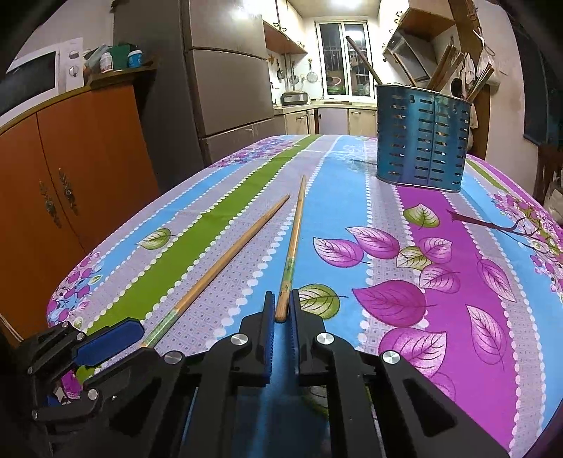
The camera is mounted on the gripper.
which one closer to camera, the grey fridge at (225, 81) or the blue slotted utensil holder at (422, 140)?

The blue slotted utensil holder

